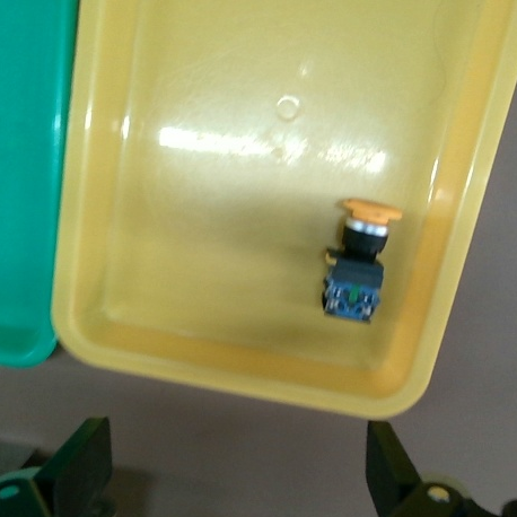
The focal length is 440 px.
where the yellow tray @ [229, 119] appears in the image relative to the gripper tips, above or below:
above
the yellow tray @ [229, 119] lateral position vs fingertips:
left 1.6 centimeters
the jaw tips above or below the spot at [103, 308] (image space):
below
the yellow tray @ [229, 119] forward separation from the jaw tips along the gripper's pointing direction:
15.0 centimeters
